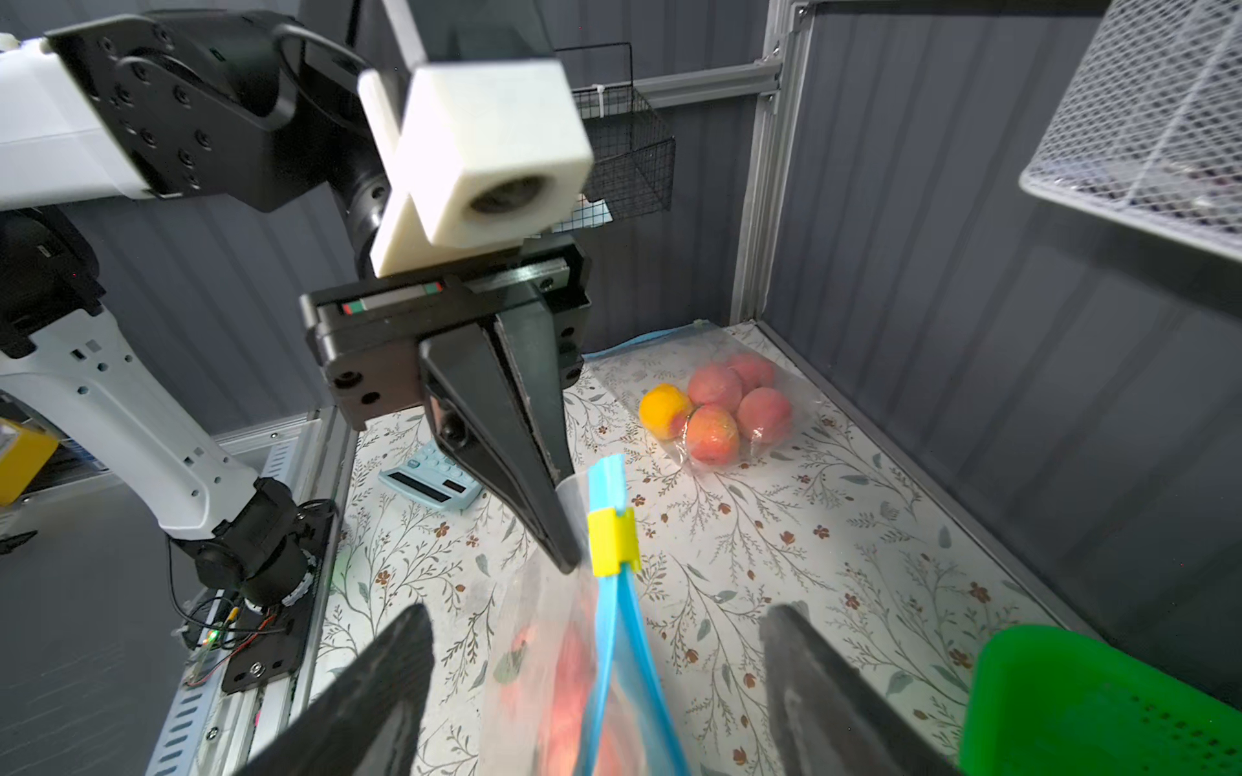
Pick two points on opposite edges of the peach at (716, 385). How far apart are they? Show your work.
Actual span ≈ 7.2 cm
Edge pixels: (690, 379), (743, 392)
Span in pixels = √((743 - 690)² + (392 - 379)²) = 55 px
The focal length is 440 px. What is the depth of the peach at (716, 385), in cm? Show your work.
Depth = focal length × actual span / span in pixels = 440 × 7.2 / 55 = 57.6 cm
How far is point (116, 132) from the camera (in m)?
0.16
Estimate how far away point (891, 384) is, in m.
0.58
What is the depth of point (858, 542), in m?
0.49
